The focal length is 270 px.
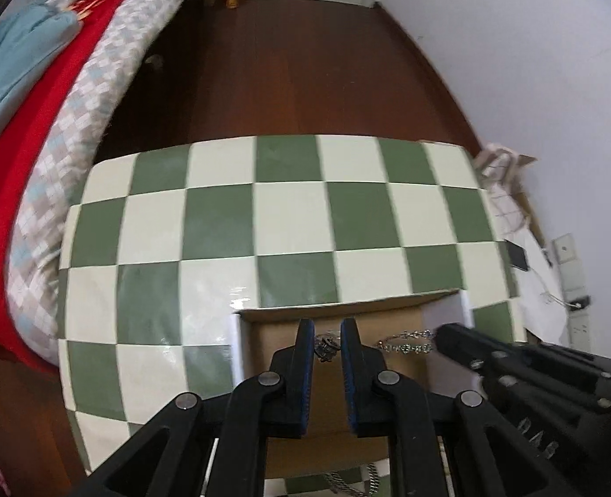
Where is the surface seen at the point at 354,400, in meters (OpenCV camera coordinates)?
(0.014, 0.045, 0.069)

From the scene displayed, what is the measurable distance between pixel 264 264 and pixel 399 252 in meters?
0.140

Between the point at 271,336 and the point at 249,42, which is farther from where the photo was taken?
the point at 249,42

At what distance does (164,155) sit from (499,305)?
0.449m

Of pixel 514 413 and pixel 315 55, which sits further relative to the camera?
pixel 315 55

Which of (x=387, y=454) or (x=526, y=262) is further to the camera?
(x=526, y=262)

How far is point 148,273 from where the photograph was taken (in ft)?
0.770

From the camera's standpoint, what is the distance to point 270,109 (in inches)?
35.31

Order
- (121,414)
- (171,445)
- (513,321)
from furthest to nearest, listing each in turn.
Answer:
(513,321) → (121,414) → (171,445)

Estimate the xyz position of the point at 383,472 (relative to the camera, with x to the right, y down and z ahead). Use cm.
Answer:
(7.5, 22.6, 19.4)

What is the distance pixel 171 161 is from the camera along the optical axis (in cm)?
27.7

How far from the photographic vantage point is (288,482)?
0.604 feet

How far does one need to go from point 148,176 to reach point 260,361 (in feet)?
0.774

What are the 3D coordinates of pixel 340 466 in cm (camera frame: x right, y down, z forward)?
(2.1, 14.9, 13.9)

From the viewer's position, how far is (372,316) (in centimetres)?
24.6

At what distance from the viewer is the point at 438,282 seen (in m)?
0.268

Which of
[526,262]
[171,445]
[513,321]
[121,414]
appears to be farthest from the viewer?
[526,262]

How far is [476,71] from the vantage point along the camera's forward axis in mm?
788

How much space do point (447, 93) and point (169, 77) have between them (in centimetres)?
128.6

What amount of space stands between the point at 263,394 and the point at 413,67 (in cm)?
161.6

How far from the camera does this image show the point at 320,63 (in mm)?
1039

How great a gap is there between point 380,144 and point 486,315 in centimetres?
25.3

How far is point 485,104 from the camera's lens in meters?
0.796
